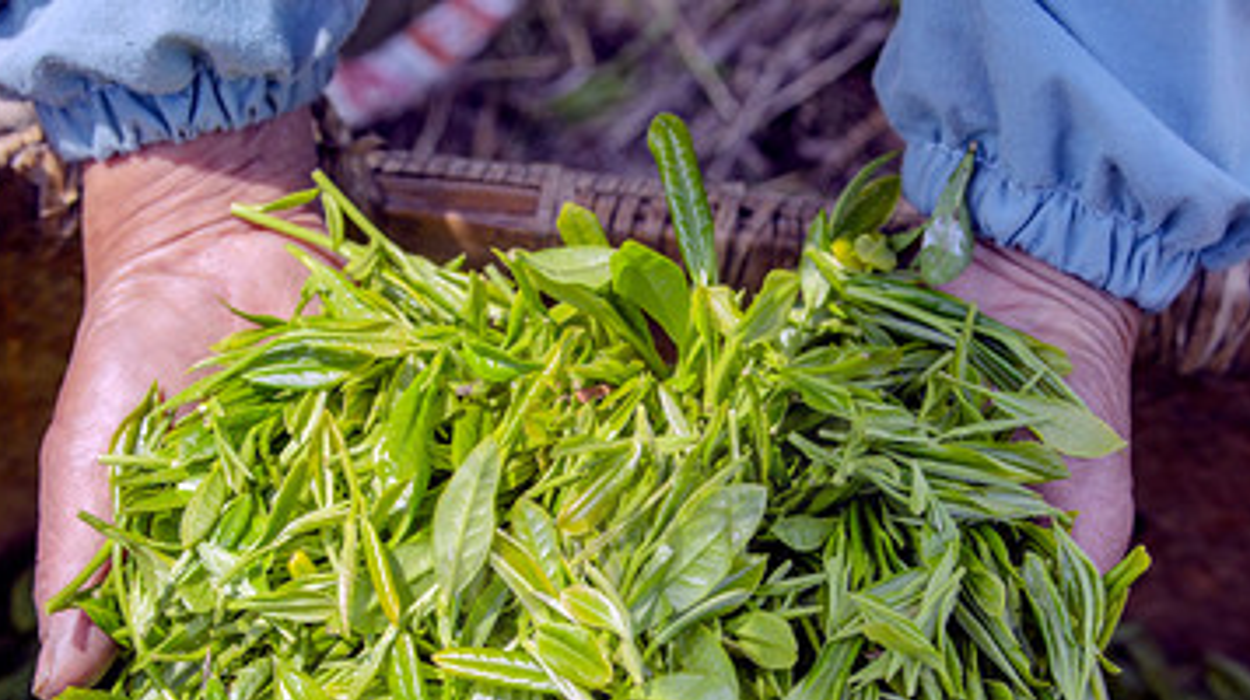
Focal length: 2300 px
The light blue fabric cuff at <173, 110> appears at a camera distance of 592 mm.
